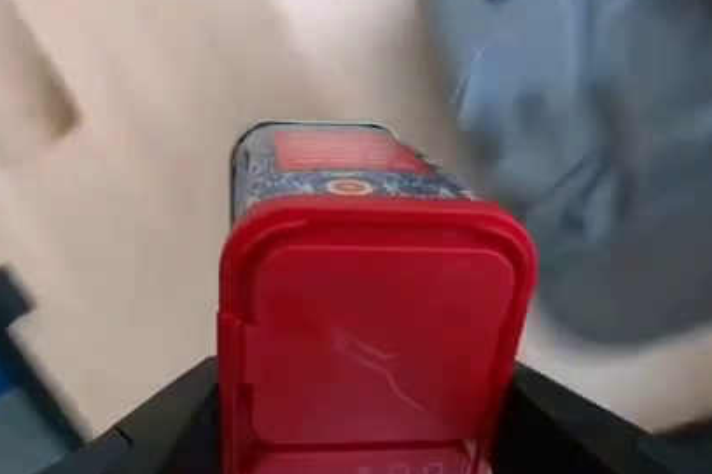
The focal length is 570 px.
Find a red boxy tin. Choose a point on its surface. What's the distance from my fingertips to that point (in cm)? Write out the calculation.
Where the fingertips would meet: at (360, 378), depth ≈ 10.9 cm
Red boxy tin: at (378, 266), depth ≈ 8.0 cm
Ahead = object depth - fingertip depth = 8.0 - 10.9 = -2.9 cm
Right of the fingertips ≈ 0.0 cm
Down from the fingertips ≈ -2.1 cm
Distance = √(ahead² + right² + down²) = √((-2.9)² + 0.0² + (-2.1)²) = 3.6 cm
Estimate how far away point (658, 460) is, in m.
0.065
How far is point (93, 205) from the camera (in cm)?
25.2
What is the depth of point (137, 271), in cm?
26.2
